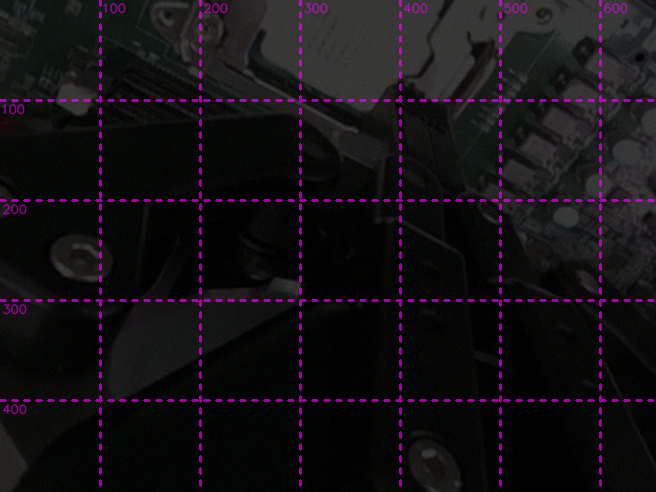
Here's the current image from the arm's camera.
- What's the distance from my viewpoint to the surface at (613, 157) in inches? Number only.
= 8.4
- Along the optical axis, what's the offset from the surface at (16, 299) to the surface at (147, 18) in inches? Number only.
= 5.1
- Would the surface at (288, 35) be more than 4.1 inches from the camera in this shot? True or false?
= true
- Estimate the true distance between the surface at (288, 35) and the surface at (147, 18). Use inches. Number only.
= 1.7
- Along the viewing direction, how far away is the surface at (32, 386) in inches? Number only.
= 2.8
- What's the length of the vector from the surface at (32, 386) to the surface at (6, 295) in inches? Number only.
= 0.4
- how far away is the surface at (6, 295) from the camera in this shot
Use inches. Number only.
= 2.7
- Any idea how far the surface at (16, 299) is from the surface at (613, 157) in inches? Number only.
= 7.5
